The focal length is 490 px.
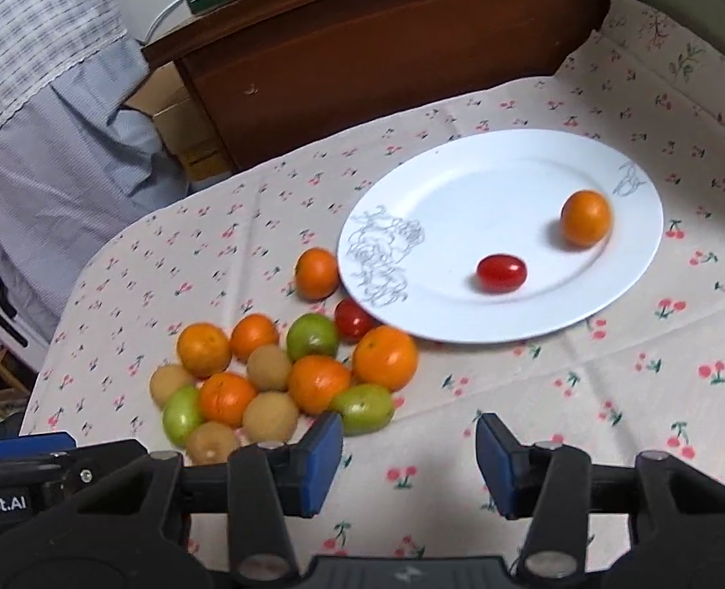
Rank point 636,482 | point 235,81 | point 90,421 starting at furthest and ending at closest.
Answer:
point 235,81, point 90,421, point 636,482

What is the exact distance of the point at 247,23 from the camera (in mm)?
410

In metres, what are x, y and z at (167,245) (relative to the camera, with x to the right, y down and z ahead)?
(-0.187, -0.047, 0.441)

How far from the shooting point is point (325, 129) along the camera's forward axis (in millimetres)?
506

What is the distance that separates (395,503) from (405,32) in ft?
1.341

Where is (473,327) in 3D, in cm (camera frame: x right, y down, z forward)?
(5.5, 1.6, 23.8)

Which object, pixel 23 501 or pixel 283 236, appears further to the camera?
pixel 283 236

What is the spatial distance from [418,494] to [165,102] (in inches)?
27.90

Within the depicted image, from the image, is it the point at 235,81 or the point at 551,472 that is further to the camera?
the point at 235,81

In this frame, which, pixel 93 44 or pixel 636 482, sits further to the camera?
pixel 93 44

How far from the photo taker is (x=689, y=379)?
181mm

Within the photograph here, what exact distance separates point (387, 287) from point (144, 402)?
18.0 cm

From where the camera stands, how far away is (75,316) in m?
0.416

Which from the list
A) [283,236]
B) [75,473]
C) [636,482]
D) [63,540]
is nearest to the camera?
[63,540]

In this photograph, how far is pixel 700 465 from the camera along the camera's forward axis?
0.153 metres

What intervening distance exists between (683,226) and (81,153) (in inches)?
27.71

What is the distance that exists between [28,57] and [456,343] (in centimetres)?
67.7

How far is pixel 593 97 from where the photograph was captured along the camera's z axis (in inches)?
14.70

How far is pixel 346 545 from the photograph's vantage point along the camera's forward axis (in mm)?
190

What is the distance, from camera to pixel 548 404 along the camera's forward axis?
202 millimetres

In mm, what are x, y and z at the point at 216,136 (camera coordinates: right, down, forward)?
(-169, -181, 524)

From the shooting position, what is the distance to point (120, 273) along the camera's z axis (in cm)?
44.0

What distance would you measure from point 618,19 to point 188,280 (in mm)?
439
